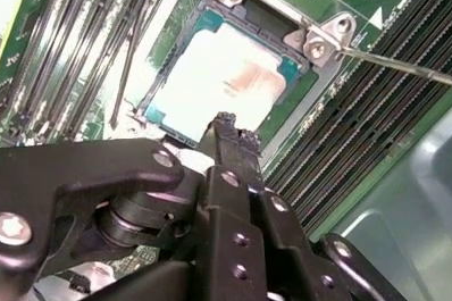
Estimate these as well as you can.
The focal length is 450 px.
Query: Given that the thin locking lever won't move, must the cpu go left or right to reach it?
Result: Right.
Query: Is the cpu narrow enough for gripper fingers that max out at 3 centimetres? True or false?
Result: False.
